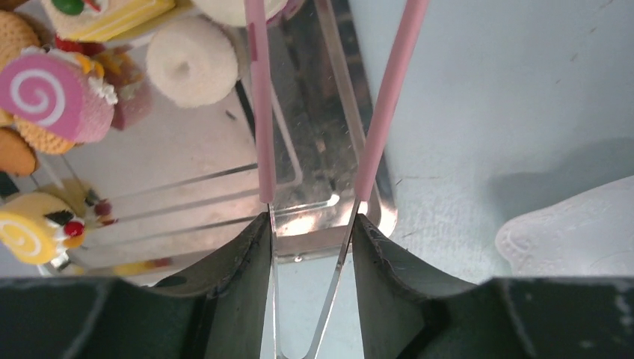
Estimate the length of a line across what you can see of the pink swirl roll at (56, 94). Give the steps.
Physical span ≈ 4.6 cm
Opposite edges: (41, 126), (71, 64)
Apparent span = √((71 - 41)² + (126 - 64)²) = 69 px
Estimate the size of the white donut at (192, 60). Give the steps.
Physical span ≈ 5.5 cm
Opposite edges: (160, 91), (225, 35)
Apparent span = √((225 - 160)² + (91 - 35)²) = 86 px
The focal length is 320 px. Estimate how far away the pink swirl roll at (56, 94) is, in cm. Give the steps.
Distance = focal length × physical span / apparent span = 320 × 4.6 / 69 = 21.3 cm
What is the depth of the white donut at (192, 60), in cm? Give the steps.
Distance = focal length × physical span / apparent span = 320 × 5.5 / 86 = 20.5 cm
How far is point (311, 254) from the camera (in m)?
0.282
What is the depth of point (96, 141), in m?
0.240
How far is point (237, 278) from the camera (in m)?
0.075
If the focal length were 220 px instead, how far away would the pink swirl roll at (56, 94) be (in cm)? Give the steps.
Distance = focal length × physical span / apparent span = 220 × 4.6 / 69 = 14.7 cm
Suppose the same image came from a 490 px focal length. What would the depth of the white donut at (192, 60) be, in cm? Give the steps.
Distance = focal length × physical span / apparent span = 490 × 5.5 / 86 = 31.3 cm
